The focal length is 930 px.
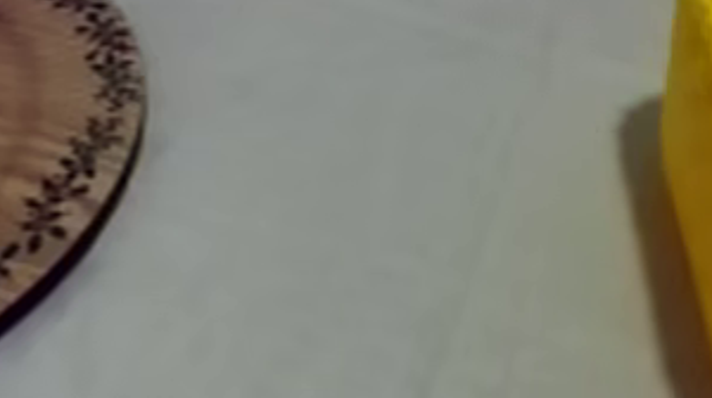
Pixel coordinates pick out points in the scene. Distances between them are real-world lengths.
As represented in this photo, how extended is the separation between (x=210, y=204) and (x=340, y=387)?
97mm

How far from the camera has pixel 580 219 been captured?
1.243 feet

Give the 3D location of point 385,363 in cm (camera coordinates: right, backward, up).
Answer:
(1.0, -31.7, -5.7)

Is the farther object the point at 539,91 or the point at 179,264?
the point at 539,91

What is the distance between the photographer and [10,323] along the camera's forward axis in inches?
12.28

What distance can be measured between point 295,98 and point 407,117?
0.167ft

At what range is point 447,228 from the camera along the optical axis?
367mm

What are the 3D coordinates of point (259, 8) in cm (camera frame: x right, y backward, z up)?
(-5.0, -46.3, 9.7)

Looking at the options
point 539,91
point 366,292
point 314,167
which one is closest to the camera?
point 366,292

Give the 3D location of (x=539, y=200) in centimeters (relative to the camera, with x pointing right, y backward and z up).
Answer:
(7.8, -38.5, 0.0)

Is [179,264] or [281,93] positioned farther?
[281,93]

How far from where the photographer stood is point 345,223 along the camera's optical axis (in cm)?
36.3

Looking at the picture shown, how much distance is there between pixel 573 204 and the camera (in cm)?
38.5

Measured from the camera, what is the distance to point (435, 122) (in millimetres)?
413

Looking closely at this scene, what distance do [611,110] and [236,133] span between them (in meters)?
0.180

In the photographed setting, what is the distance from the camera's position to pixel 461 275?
349 mm

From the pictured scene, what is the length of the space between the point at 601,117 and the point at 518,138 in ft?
0.159

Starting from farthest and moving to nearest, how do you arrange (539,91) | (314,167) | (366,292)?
(539,91), (314,167), (366,292)

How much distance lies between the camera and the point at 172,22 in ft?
1.466

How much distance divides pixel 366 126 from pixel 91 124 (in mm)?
120

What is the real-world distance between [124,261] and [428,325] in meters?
0.116

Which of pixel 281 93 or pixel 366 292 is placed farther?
pixel 281 93

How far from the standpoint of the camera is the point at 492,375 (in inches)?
12.50
